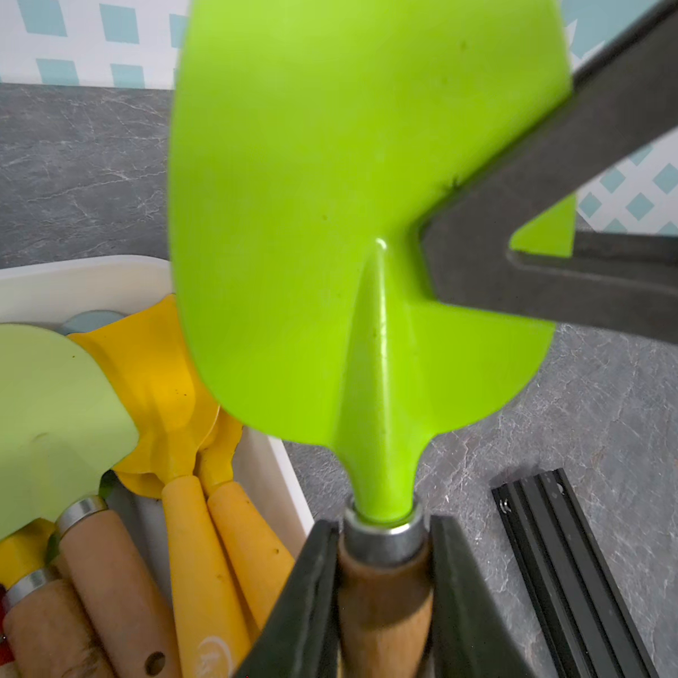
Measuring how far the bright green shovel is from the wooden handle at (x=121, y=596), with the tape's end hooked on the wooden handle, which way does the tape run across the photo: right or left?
Right

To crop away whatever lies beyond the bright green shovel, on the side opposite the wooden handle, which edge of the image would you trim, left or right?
Right

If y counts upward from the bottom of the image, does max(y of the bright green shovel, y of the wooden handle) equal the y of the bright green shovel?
Yes

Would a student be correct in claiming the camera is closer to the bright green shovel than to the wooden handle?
Yes

